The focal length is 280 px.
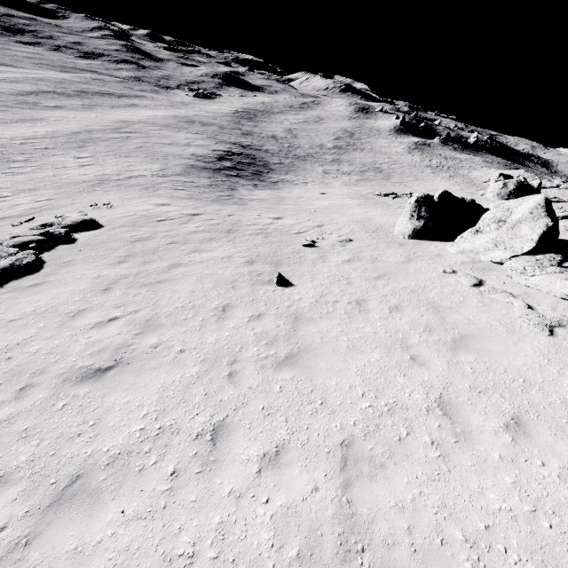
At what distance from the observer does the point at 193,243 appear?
13.6 metres

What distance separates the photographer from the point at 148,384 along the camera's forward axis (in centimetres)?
597

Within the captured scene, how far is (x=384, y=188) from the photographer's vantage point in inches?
1555

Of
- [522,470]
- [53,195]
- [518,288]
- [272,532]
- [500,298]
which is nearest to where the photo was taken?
[272,532]

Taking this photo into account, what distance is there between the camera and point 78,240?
13484 millimetres

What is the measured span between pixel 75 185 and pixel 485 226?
1141 inches

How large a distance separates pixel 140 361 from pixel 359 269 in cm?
849

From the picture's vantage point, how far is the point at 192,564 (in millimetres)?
3436

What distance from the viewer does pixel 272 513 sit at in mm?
3893

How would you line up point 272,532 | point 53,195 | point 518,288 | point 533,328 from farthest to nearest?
point 53,195
point 518,288
point 533,328
point 272,532

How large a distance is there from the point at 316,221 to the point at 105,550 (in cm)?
1834

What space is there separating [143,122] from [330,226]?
5135cm

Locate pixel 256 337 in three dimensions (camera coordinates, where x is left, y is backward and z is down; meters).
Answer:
(0.73, -7.45, 1.41)

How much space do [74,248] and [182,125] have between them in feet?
172

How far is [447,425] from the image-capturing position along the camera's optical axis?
503 cm

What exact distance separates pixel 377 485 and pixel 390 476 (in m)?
0.26

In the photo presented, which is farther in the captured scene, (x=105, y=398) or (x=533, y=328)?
(x=533, y=328)

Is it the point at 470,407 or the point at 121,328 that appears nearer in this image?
the point at 470,407

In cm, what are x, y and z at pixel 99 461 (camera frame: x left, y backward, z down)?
(295, -455, 285)

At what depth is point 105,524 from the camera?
150 inches

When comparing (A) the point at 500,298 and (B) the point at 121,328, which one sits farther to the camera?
(A) the point at 500,298

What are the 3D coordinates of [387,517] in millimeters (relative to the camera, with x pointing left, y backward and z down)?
(-1392, -3822, 3147)

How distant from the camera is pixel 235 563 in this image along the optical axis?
3.44m
